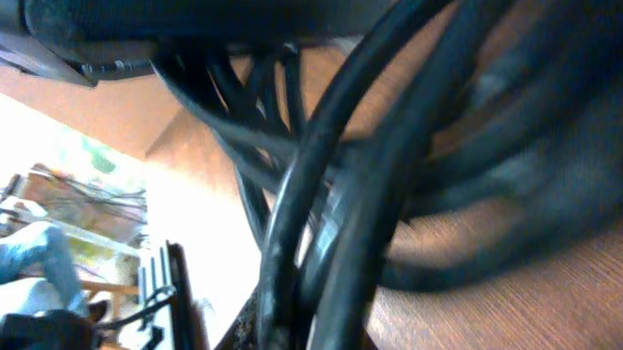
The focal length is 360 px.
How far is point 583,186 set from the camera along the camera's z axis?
0.21m

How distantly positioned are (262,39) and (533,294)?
0.676 feet

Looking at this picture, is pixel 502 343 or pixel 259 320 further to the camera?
pixel 502 343

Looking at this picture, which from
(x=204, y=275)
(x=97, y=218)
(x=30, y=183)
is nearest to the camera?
(x=204, y=275)

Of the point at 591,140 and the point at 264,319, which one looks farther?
the point at 591,140

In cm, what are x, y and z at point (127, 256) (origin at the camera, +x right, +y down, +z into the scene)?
(-131.4, 58.4, 251.0)

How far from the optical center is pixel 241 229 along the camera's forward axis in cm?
40.8

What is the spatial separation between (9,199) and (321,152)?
103.17 inches

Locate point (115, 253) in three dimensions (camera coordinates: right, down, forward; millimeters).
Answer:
(-1374, 550, 2460)

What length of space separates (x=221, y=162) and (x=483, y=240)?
38.0 cm

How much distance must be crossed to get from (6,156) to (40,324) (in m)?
2.48

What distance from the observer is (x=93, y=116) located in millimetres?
697

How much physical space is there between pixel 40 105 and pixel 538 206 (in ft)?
2.62

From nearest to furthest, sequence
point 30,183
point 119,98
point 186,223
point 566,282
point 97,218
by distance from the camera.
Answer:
point 566,282
point 186,223
point 119,98
point 30,183
point 97,218

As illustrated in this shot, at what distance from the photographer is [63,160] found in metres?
2.26

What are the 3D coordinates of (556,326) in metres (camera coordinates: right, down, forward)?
(0.128, 0.079, 0.188)

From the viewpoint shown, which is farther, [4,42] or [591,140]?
[591,140]

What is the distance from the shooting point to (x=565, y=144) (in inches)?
8.62

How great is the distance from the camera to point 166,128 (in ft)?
2.48

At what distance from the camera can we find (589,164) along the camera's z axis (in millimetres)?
209

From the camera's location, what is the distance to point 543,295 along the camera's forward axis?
0.647 feet

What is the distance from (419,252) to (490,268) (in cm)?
4.8

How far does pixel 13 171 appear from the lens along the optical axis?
6.930 ft
